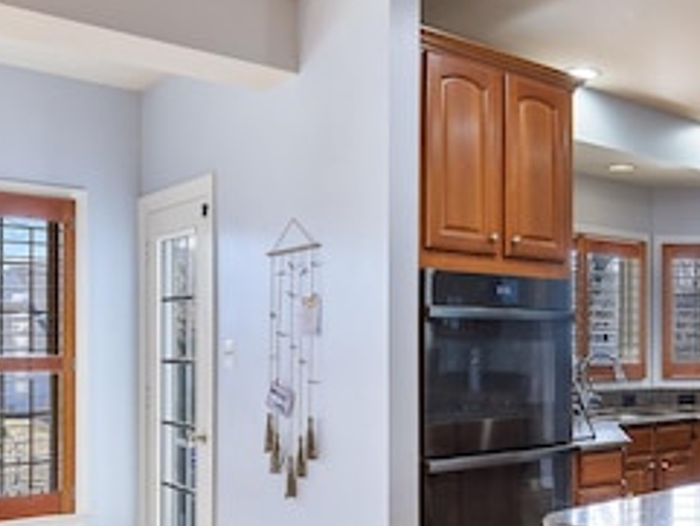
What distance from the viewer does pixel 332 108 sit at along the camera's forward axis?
136 inches

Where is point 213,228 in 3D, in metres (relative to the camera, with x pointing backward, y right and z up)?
(-4.41, -0.59, 0.14)

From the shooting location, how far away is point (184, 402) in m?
4.76

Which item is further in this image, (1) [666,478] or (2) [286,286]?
(1) [666,478]

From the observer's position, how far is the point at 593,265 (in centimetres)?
537

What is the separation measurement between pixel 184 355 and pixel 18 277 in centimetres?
93

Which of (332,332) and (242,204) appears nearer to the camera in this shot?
(332,332)

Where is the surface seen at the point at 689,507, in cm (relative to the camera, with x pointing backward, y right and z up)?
(-203, 84, -60)

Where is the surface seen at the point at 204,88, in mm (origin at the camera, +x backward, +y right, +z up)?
(-4584, -629, 796)

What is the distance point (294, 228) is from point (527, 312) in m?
0.98

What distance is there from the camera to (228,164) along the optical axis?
4303 mm

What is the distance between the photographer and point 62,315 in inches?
201

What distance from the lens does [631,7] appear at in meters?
3.41

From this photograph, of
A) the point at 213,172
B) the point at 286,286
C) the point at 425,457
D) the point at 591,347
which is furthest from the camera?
the point at 591,347

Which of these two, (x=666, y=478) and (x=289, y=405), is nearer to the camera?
(x=289, y=405)

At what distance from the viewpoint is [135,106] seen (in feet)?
17.5

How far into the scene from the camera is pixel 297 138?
3.70m

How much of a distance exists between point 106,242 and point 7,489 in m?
1.35

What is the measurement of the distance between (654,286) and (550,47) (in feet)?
7.26

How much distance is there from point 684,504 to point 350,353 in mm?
1449

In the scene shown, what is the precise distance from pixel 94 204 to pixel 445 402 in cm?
270

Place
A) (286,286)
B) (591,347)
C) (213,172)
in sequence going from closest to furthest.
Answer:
(286,286) → (213,172) → (591,347)

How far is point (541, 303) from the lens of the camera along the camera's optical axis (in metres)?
3.44
